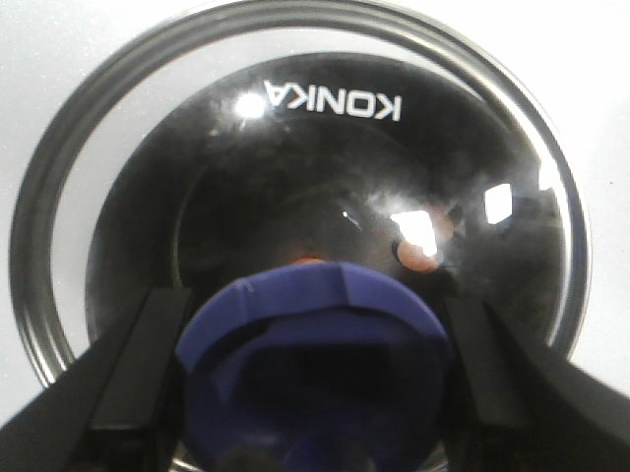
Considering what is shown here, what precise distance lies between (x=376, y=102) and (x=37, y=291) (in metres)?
0.117

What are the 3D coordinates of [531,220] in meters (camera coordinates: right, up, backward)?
(0.068, -0.002, -0.153)

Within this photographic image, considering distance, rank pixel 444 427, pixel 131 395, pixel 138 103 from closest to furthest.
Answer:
1. pixel 131 395
2. pixel 444 427
3. pixel 138 103

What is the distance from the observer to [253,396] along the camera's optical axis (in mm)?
76

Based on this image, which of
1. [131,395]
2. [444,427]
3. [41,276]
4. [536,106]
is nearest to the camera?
[131,395]

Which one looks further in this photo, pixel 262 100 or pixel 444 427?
pixel 262 100

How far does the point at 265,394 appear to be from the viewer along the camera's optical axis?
7.7cm

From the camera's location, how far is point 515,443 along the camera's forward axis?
66 mm

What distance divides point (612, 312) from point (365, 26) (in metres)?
0.230

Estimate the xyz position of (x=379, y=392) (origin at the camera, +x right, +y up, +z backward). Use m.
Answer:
(0.010, -0.029, -0.079)

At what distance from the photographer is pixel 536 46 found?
10.14 inches

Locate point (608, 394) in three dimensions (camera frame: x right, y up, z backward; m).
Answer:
(0.040, -0.024, -0.066)

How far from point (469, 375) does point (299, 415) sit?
0.027m

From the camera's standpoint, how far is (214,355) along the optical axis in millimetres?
74

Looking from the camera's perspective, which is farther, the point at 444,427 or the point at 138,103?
the point at 138,103

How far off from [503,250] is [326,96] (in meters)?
0.077

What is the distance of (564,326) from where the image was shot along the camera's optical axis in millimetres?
158

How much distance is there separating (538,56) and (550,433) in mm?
241

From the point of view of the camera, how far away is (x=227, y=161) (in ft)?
0.528

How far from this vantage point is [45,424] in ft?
0.198

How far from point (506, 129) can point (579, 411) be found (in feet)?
0.356

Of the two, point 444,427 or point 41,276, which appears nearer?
point 444,427

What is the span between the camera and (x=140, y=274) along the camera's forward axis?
0.531ft
